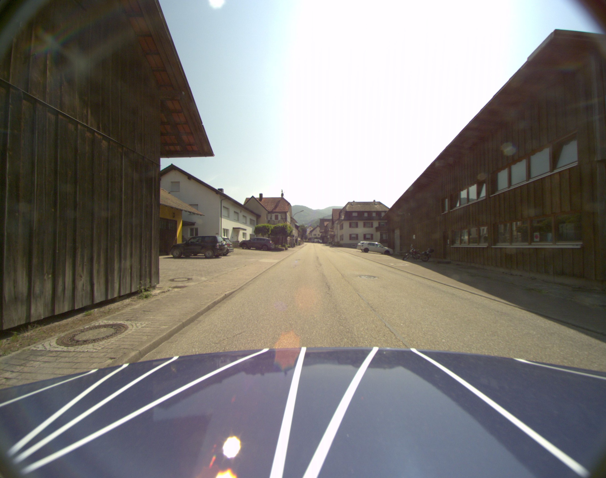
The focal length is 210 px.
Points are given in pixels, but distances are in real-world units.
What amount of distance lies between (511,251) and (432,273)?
3.07 meters

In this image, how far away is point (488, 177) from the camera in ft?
33.5

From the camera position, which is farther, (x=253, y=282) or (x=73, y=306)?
(x=253, y=282)

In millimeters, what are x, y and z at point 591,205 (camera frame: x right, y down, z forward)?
(7891, -980, 5851)

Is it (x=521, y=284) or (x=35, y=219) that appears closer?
(x=35, y=219)

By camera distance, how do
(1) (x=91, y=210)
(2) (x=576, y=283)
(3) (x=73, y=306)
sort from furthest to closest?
(2) (x=576, y=283)
(1) (x=91, y=210)
(3) (x=73, y=306)

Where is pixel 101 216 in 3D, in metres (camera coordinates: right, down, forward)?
(-4.17, -0.51, 4.38)

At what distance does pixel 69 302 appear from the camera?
376 cm

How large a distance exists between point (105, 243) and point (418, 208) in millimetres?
23704

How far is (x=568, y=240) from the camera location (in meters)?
7.02

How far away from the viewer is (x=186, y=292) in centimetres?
648

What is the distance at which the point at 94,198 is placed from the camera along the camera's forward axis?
13.7 feet

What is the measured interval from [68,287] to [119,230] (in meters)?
1.45

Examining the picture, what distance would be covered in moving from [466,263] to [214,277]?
13.8 metres

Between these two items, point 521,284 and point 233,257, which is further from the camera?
point 233,257

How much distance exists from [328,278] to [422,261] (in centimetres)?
1128

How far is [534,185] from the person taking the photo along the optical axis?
7.63m

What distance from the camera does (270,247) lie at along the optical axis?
26624mm

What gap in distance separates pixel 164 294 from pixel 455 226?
52.5 ft

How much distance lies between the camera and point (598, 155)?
565 centimetres

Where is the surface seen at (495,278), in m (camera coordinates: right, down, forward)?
(8.22, 1.58, 9.16)

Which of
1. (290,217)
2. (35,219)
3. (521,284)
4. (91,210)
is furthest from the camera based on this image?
(290,217)

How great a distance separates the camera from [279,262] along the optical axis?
626 inches
